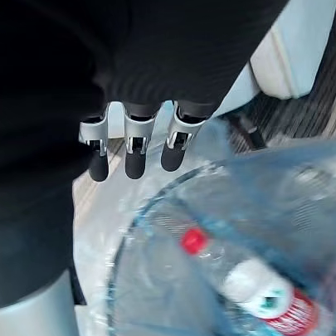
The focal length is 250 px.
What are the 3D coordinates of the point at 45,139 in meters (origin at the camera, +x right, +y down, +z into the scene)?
(-0.026, -0.006, 0.051)

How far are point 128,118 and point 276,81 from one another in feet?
1.159

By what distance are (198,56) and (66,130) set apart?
0.124 feet

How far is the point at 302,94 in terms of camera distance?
0.460 metres

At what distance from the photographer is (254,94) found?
0.497 m

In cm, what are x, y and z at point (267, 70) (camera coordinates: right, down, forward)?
(13.6, -13.5, 39.5)

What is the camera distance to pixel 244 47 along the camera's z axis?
7.0cm

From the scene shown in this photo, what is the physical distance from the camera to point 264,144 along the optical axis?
0.492 metres

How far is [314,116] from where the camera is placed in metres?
0.480

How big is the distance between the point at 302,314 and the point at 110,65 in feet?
0.957

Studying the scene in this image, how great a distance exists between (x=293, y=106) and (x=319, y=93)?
43 millimetres

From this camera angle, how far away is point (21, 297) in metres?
0.056

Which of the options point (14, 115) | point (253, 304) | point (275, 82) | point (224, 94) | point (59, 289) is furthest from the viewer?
point (275, 82)

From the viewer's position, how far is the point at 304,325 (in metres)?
0.254

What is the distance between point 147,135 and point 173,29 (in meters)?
0.097

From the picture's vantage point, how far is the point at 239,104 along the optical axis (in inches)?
19.39

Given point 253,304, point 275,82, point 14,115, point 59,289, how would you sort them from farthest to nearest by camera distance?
point 275,82 → point 253,304 → point 59,289 → point 14,115

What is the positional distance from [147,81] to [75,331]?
8.0 cm

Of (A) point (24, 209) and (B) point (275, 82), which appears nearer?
(A) point (24, 209)

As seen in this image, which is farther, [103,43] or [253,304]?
[253,304]

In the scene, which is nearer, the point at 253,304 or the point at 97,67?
the point at 97,67

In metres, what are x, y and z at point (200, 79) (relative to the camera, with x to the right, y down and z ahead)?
(0.009, -0.026, 0.078)

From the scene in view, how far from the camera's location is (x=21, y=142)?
46 millimetres
